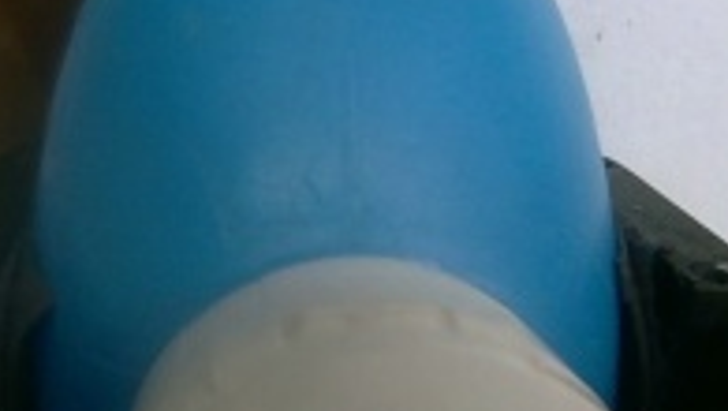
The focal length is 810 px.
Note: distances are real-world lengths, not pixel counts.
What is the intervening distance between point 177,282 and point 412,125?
0.087 ft

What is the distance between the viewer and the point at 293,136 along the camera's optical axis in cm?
7.5

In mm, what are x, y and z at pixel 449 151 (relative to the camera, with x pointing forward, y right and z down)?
(79, 8, -5)

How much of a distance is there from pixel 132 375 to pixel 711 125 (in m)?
0.293

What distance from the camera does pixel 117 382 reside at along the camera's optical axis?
0.074 meters

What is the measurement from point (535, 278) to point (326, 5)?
33mm

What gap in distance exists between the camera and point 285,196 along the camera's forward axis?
73mm

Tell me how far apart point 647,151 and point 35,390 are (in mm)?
280

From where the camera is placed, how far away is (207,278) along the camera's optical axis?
0.235ft

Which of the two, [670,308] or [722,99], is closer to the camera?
[670,308]

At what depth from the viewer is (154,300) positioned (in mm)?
73

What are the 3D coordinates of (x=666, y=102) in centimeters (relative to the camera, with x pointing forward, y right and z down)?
(31.8, 10.8, -3.8)

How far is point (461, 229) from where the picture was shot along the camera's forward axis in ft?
0.255

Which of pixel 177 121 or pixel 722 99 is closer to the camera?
pixel 177 121

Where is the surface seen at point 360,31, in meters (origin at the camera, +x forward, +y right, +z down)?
(0.079, -0.001, -0.017)

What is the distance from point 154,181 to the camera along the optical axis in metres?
0.075

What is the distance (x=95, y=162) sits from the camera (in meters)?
0.077

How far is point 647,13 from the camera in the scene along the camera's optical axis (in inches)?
12.17

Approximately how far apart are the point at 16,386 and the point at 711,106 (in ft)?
0.972
